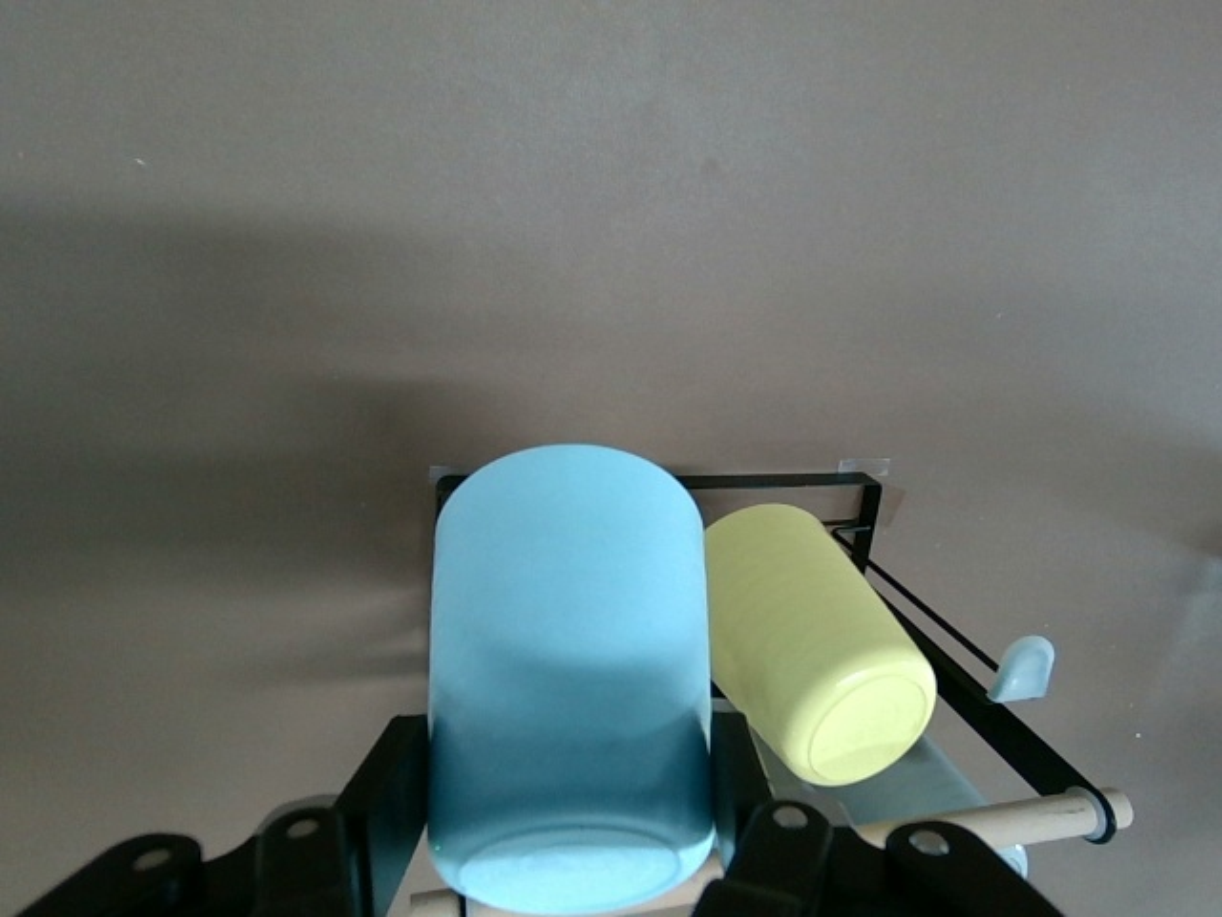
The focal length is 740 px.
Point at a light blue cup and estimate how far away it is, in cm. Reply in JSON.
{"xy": [569, 807], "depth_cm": 13.1}
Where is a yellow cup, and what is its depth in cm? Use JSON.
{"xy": [825, 673], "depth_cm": 22.4}
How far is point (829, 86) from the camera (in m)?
0.326
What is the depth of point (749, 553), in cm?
26.5
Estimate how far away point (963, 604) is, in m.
0.458
